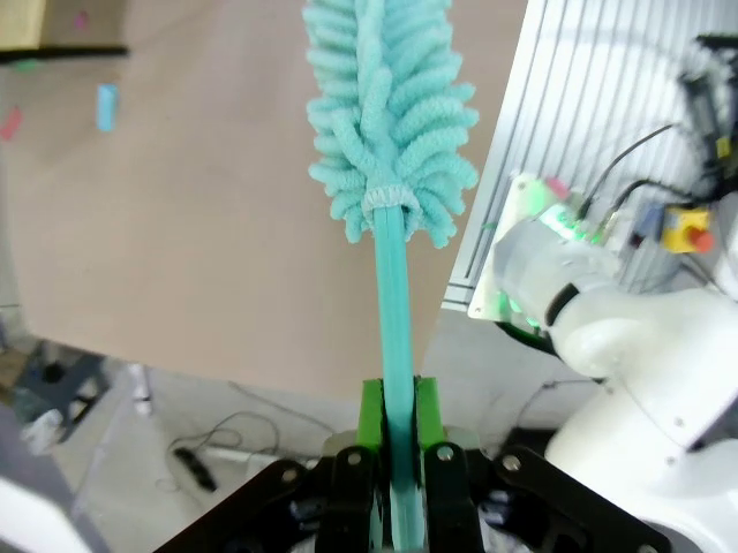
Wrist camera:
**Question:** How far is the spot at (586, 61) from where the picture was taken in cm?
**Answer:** Maybe 49.3cm.

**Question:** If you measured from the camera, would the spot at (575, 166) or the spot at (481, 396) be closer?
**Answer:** The spot at (575, 166) is closer.

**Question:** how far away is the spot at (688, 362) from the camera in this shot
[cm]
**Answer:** The depth is 28.7cm.

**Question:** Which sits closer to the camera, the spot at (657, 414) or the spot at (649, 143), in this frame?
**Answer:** Looks like the spot at (657, 414).

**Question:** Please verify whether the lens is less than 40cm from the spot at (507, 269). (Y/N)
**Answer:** N

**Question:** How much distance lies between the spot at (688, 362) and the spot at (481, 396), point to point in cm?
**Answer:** They're about 153.9cm apart.

